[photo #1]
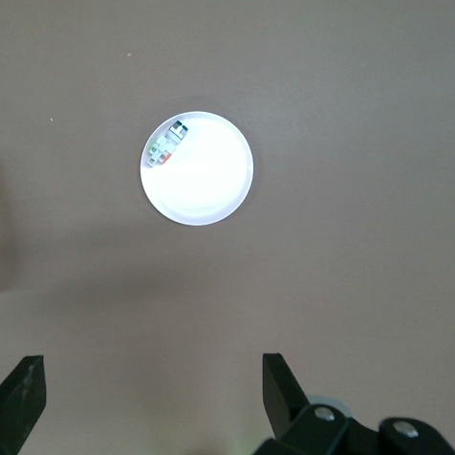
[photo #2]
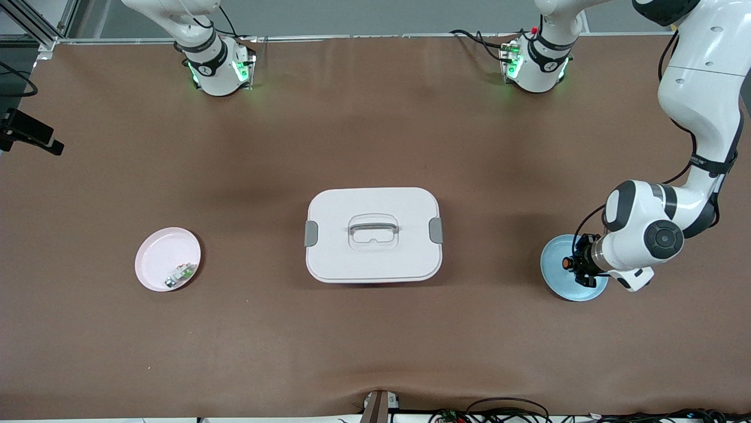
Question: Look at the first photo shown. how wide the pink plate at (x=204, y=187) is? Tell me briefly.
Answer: About 7.3 inches across.

